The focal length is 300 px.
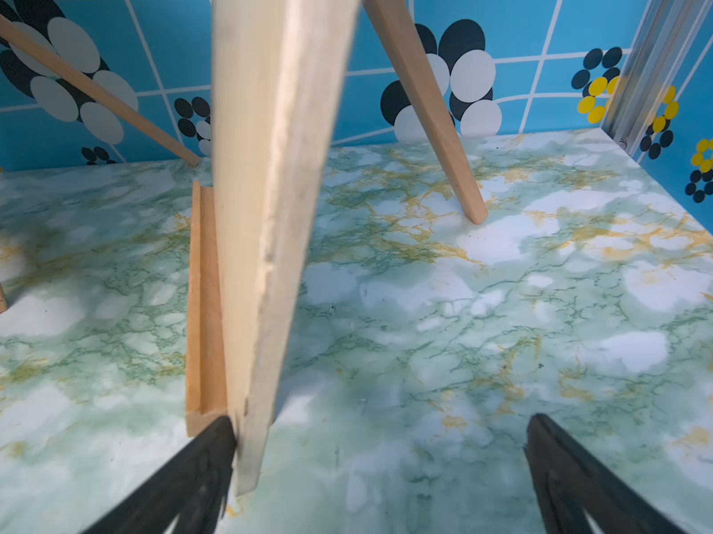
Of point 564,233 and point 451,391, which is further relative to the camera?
point 564,233

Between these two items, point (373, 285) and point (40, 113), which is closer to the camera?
point (373, 285)

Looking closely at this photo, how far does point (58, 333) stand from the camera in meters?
0.240

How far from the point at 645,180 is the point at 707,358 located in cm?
19.0

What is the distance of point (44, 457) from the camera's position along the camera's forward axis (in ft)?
0.597

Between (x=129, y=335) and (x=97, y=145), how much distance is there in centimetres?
35.8

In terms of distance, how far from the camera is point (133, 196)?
36.3 cm

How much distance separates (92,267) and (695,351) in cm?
46.2

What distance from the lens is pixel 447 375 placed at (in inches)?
7.08

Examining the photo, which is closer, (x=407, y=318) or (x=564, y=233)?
(x=407, y=318)

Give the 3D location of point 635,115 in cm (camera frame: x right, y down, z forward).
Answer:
(34.0, -17.3, 34.1)

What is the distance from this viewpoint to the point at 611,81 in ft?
1.151

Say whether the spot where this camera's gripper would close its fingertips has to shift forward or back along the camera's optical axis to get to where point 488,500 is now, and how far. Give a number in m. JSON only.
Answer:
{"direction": "forward", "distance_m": 0.043}

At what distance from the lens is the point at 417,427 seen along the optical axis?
16.3 cm

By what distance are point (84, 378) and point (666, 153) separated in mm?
584

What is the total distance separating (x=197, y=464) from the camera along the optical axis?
0.280 ft

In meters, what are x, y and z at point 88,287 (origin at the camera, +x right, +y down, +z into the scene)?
(-0.229, 0.016, 0.269)

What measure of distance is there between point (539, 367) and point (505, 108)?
0.334 meters

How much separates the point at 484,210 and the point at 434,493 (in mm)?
201

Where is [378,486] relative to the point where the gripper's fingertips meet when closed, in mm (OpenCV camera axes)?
(5, 52, 53)

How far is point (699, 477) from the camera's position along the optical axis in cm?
13.2

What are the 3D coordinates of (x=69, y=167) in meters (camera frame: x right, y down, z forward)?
(-0.393, -0.128, 0.432)

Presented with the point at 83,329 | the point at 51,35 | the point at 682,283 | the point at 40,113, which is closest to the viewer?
the point at 682,283

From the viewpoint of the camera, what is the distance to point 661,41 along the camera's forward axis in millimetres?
305

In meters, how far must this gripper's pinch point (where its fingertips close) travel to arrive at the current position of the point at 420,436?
0.080

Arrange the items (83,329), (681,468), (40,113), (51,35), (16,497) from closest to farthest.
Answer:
1. (681,468)
2. (16,497)
3. (83,329)
4. (51,35)
5. (40,113)

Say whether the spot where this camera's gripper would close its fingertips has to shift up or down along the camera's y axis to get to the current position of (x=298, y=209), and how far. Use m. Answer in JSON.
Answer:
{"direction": "up", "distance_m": 0.058}
